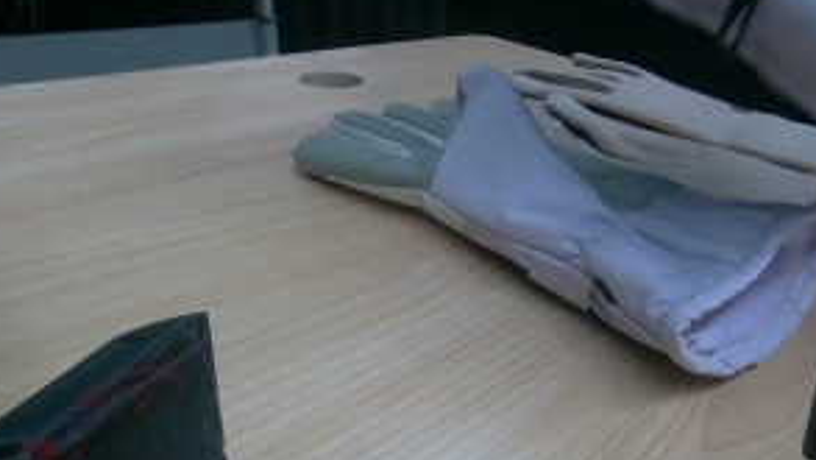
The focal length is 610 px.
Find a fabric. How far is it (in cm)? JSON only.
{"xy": [697, 269], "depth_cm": 20.5}
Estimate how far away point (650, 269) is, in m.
0.199
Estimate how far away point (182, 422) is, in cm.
7.5
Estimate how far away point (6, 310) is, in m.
0.204
